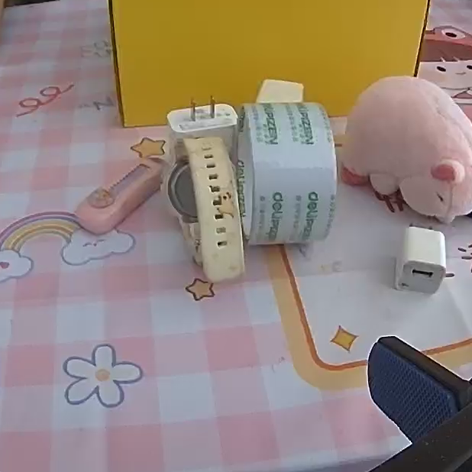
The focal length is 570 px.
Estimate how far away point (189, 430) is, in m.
0.25
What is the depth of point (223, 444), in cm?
24.8
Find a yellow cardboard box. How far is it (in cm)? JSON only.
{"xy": [214, 11], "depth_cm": 38.5}
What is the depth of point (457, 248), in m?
0.34
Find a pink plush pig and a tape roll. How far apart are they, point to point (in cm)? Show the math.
Pink plush pig: at (410, 138), depth ~ 33.0 cm
Tape roll: at (287, 149), depth ~ 29.3 cm
Difference in the image plane ~ 8.6 cm
Depth difference = 33.0 - 29.3 = 3.7 cm
Straight-line distance = sqrt(difference in the image plane**2 + depth difference**2) = sqrt(8.6**2 + 3.7**2) = 9.4 cm
